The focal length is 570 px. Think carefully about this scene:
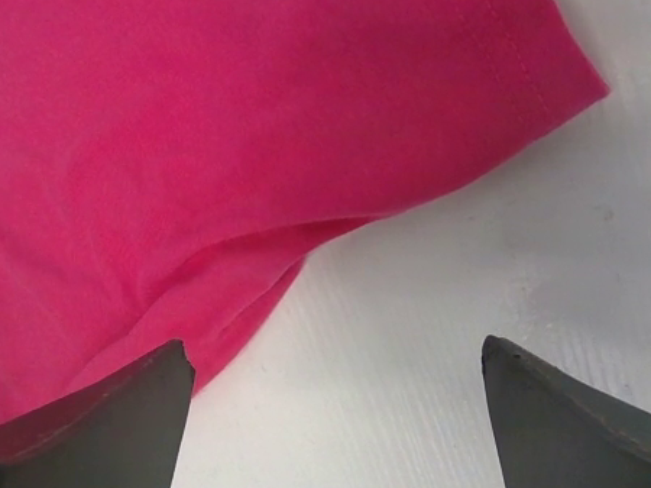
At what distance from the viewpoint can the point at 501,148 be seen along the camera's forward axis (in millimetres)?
158

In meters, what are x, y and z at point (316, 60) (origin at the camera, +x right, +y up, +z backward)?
(-0.003, 0.057, -0.182)

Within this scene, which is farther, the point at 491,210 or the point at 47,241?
the point at 47,241

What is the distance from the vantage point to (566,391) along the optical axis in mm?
101

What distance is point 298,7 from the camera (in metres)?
0.182

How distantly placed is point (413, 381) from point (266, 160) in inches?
3.61

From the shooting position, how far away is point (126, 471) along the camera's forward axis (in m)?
0.102

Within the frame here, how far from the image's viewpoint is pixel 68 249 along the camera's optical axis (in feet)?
0.903

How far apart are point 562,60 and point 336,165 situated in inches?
2.84

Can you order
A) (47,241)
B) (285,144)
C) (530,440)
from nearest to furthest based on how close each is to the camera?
(530,440) → (285,144) → (47,241)

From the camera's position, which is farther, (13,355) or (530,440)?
(13,355)

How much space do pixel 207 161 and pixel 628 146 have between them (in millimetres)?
140

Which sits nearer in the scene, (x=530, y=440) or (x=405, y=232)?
(x=530, y=440)

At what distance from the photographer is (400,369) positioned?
19.5 cm

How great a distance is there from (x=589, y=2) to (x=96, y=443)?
14.9 centimetres

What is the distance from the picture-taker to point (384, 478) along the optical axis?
0.208 metres

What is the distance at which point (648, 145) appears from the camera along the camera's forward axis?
0.142 m

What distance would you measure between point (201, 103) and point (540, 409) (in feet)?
0.522

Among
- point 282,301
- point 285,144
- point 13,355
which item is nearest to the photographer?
point 285,144

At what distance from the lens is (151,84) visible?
223 mm

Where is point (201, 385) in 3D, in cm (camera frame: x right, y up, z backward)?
(-5.3, -6.1, -24.2)

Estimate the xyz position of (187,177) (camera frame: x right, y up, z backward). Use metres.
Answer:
(-0.053, 0.025, -0.221)

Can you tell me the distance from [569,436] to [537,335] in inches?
3.08
